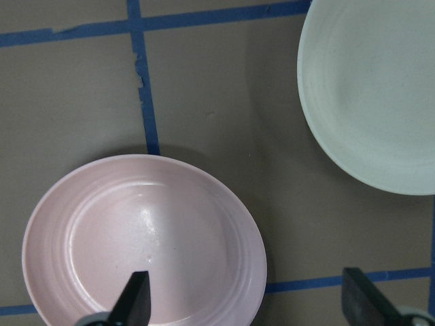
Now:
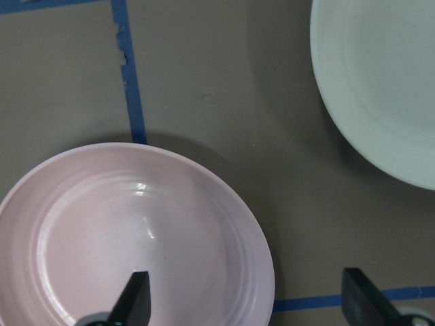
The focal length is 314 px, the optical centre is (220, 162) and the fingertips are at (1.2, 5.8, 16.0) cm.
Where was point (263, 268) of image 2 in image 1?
[257, 256]
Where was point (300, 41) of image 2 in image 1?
[289, 69]
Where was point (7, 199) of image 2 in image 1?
[42, 202]
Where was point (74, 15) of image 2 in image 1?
[98, 45]
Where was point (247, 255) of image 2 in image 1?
[243, 245]
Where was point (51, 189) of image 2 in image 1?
[78, 191]
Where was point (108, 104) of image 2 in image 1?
[127, 120]
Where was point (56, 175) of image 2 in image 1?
[82, 180]
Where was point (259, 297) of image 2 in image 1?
[253, 281]
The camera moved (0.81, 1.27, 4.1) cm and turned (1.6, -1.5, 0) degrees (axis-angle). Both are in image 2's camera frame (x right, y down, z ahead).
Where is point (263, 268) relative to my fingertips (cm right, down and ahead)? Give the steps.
In image 1: (257, 256)
Lens distortion: small
With the camera's turn undone = (257, 256) rotated by (-1.6, 1.5, 0) degrees = (266, 266)
Disparity in x = 266 - 263 = 3 px, too small to triangulate
Depth: about 21.6 cm
Right of the camera = (x - centre x) * depth / focal length = (263 - 220) * 21.6 / 314 = 3.0 cm
Down from the camera = (y - centre y) * depth / focal length = (268 - 162) * 21.6 / 314 = 7.3 cm
Offset = (right, down, depth) - fingertips = (3.0, 7.3, 21.6) - (1.2, 5.8, 16.0) = (1.8, 1.5, 5.6) cm
Between the fingers? no
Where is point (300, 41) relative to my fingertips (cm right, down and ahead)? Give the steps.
In image 1: (289, 69)
Lens distortion: small
With the camera's turn undone = (289, 69) rotated by (-1.6, 1.5, 0) degrees = (297, 78)
Disparity in y = 78 - 41 = 37 px
Pixels from centre = 78 - 162 = -84 px
Depth = (focal length * move down - pixels from centre * move ahead) / disparity = (314 * 1.27 - (-84) * 4.1) / 37 = (398.78 - (-344.4)) / 37 = 743.18 / 37 = 20.1 cm
Right of the camera = (x - centre x) * depth / focal length = (300 - 220) * 20.1 / 314 = 5.1 cm
Down from the camera = (y - centre y) * depth / focal length = (41 - 162) * 20.1 / 314 = -7.7 cm
Offset = (right, down, depth) - fingertips = (5.1, -7.7, 20.1) - (1.2, 5.8, 16.0) = (3.9, -13.5, 4.1) cm
Between the fingers? no
